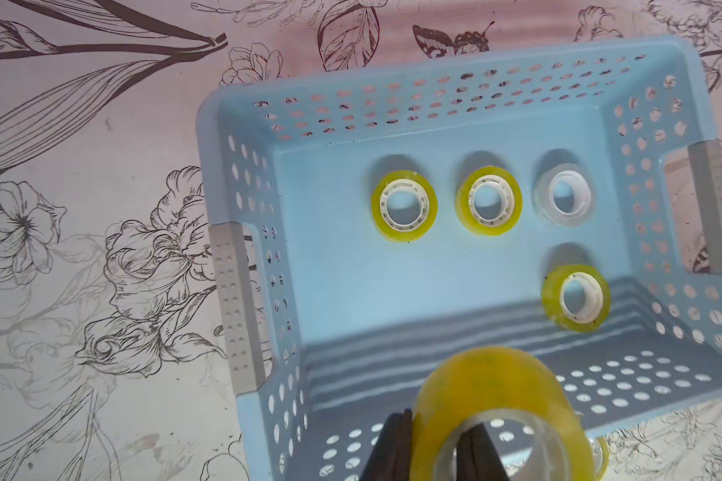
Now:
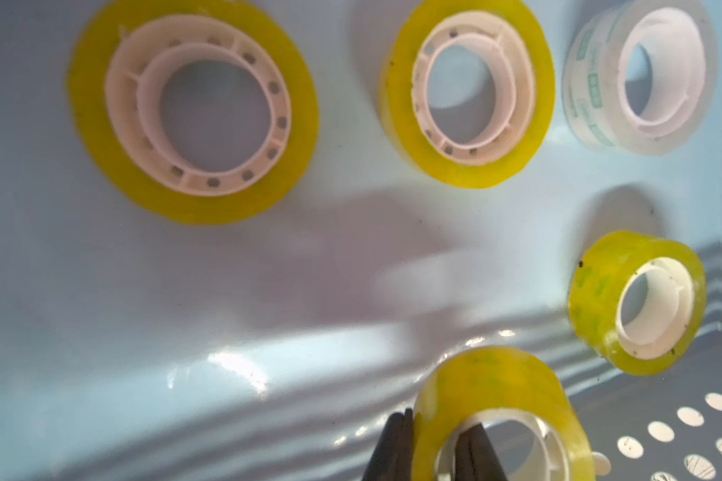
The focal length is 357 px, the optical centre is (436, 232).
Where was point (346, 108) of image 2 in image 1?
[444, 207]
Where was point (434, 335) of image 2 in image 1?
[478, 304]
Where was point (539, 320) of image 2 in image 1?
[529, 305]
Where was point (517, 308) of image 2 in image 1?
[516, 298]
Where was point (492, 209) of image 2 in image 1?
[502, 249]
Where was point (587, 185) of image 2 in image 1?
[547, 241]
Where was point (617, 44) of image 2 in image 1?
[547, 183]
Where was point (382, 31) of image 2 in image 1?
[459, 180]
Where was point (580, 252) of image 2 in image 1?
[546, 273]
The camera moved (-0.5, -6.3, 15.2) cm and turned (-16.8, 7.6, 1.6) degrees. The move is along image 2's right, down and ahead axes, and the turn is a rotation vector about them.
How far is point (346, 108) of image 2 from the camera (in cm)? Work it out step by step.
Same point in image 1: (444, 207)
Lens distortion: small, but non-square pixels can throw off triangulation
Estimated depth ~ 10.0 cm
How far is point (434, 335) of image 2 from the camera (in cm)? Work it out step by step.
Same point in image 1: (478, 304)
Lens distortion: small
Corrected for the turn = (478, 304) rotated by (16.8, -7.6, -1.6) degrees = (430, 197)
Shift in y = 197 - 335 = -138 px
Pixels from centre = 197 - 232 = -35 px
Depth = (focal length * move down - pixels from centre * move ahead) / shift = (357 * (-6.3) - (-35) * 15.2) / (-138) = (-2249.1 - (-532)) / (-138) = -1717.1 / (-138) = 12.4 cm
